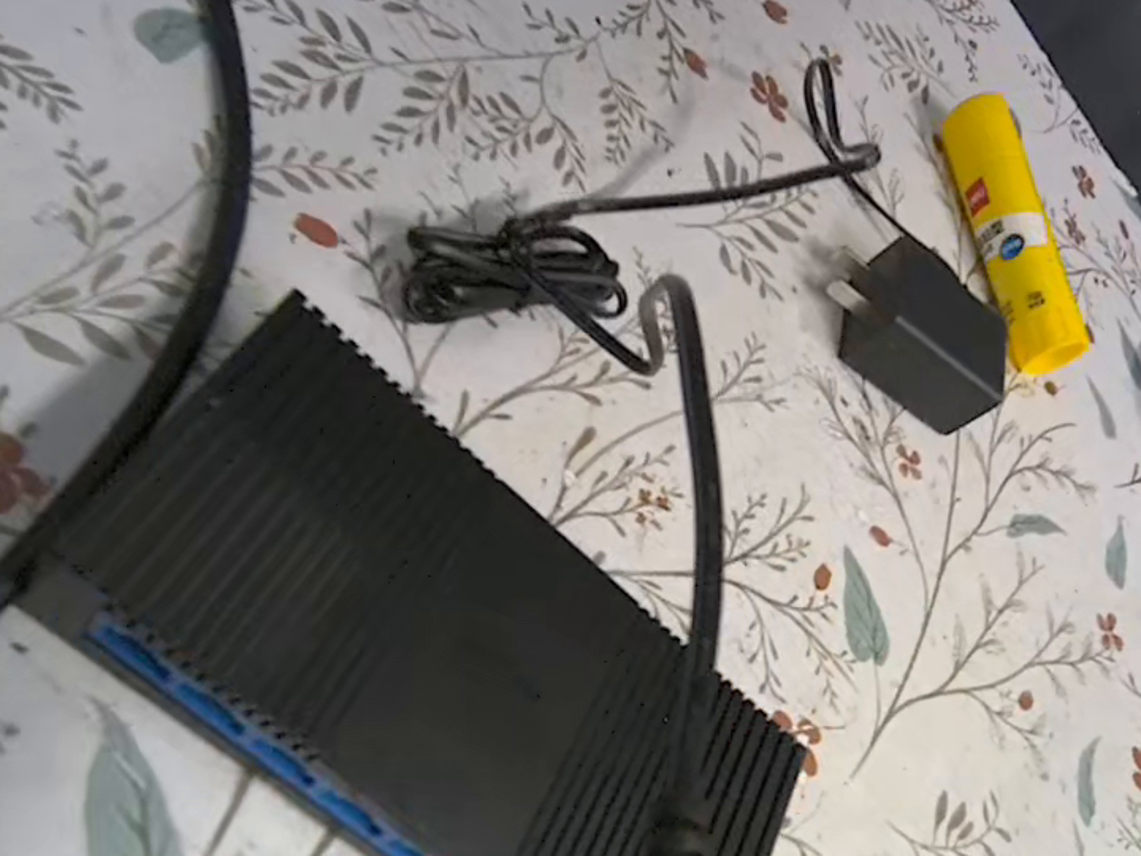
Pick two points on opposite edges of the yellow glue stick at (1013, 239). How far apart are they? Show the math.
Physical size ≈ 10.0 cm
Edge pixels: (966, 101), (1057, 368)
Size in the image = √((1057 - 966)² + (368 - 101)²) = 282 px
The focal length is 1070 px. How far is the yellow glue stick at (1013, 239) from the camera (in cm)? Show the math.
Depth = focal length × physical size / size in the image = 1070 × 10.0 / 282 = 37.9 cm
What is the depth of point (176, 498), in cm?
17.5
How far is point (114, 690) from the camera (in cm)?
18.6
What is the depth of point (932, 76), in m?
0.427
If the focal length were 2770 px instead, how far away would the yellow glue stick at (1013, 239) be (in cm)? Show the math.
Depth = focal length × physical size / size in the image = 2770 × 10.0 / 282 = 98.2 cm
